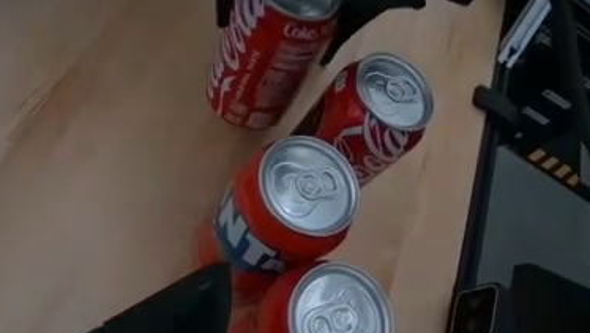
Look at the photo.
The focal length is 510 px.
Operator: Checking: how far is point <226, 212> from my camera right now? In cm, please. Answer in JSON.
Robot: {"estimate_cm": 27.0}
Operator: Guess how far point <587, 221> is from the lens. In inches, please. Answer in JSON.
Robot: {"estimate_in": 71.5}
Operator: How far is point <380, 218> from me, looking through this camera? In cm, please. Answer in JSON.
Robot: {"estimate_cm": 41.4}
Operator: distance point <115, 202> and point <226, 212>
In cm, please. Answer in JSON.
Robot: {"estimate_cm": 10.5}
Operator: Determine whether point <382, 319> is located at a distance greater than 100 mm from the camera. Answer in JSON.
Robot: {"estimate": true}
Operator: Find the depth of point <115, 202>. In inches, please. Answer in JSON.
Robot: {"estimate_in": 13.3}
